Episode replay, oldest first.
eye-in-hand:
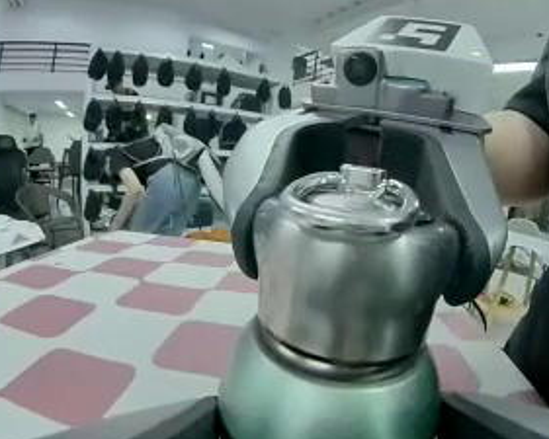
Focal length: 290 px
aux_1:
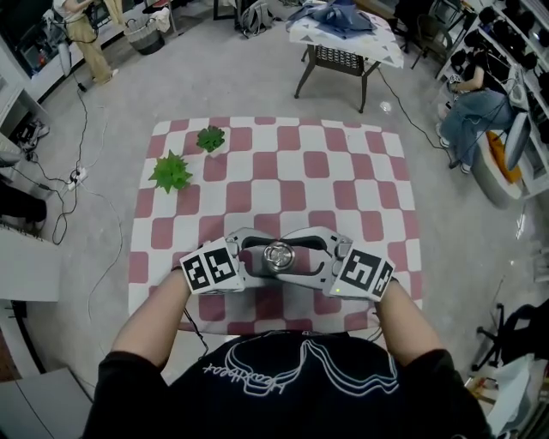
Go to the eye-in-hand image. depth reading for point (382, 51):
13.8 centimeters
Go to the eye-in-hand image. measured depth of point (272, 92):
311.2 centimeters
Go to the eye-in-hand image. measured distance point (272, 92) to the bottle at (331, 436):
336.8 centimeters
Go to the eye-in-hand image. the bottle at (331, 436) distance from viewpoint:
5.8 centimeters
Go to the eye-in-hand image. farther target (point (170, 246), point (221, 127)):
point (221, 127)
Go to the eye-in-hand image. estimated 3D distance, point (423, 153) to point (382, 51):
6.2 centimeters
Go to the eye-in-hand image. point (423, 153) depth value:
11.8 centimeters
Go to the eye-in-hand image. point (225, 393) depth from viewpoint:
7.5 centimeters
